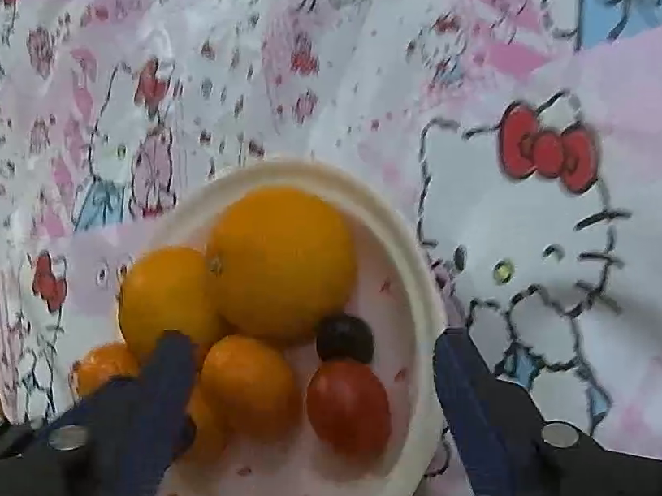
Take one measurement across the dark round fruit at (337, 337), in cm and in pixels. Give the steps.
Actual size ≈ 2.2 cm
Edges: (316, 336), (373, 340)
Size in pixels = √((373 - 316)² + (340 - 336)²) = 57 px
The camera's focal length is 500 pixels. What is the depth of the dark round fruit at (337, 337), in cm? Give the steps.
Depth = focal length · actual size / size in pixels = 500 · 2.2 / 57 = 19.3 cm
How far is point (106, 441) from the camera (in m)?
0.073
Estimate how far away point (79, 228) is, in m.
0.323
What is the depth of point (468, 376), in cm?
9.2
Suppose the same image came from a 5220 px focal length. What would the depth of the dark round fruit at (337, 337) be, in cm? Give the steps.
Depth = focal length · actual size / size in pixels = 5220 · 2.2 / 57 = 201.5 cm
